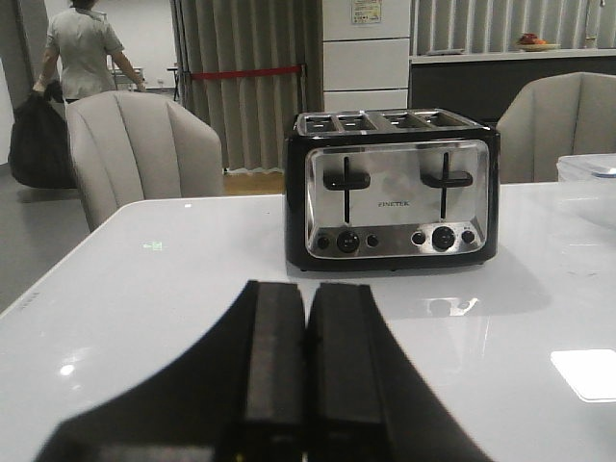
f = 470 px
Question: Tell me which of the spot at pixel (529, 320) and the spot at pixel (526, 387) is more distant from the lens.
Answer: spot at pixel (529, 320)

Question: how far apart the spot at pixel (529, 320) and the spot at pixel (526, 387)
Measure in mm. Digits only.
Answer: 109

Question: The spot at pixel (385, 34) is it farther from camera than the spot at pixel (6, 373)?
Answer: yes

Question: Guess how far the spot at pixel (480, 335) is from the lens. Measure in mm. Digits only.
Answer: 457

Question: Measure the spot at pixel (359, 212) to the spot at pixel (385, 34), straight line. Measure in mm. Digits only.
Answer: 2886

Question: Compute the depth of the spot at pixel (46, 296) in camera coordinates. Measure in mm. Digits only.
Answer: 567

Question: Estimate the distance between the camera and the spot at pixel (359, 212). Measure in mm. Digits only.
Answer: 568

